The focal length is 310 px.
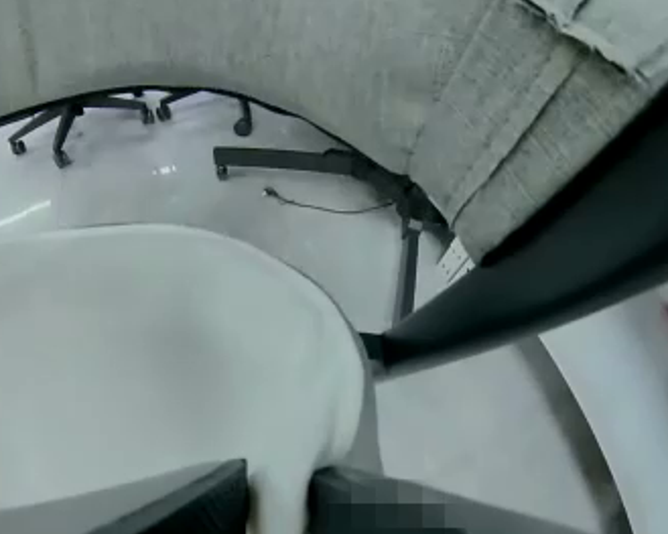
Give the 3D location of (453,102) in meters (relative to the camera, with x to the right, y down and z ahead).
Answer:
(0.042, -0.057, 0.101)

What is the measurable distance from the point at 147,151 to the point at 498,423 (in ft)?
4.50

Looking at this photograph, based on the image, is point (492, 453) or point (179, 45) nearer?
point (179, 45)

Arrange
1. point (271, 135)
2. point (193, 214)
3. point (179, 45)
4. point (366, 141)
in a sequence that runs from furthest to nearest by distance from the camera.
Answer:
point (271, 135)
point (193, 214)
point (179, 45)
point (366, 141)

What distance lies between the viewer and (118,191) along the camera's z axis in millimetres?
838

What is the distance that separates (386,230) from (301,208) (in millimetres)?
249

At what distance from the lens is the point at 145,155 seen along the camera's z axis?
959mm

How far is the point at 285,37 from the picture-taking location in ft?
0.45

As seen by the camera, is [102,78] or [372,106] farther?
[102,78]

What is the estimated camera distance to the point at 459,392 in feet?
2.22

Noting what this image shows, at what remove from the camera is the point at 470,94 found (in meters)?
0.10

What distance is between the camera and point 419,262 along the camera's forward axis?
79.3 centimetres

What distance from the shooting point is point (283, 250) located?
78.4 cm

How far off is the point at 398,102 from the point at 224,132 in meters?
1.14

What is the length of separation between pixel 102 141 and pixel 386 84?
4.414 ft

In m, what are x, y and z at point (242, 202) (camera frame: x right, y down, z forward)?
(-0.261, -0.195, 0.870)

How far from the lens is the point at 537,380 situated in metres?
0.73
